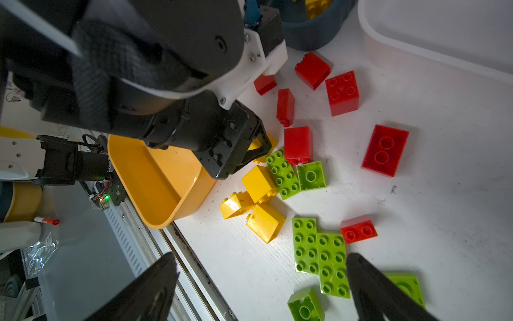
[request] Supposing the image were spun a quarter turn twice, would the square green lego at (310, 173) lie to the right or left of the red lego at (389, 138)?
A) left B) right
[reply] B) right
[request] If the arm must stay on the far side of the red lego at (389, 138) from the square green lego at (310, 173), which side of the red lego at (389, 138) should it be on, right or left?
A) left B) right
[reply] B) right
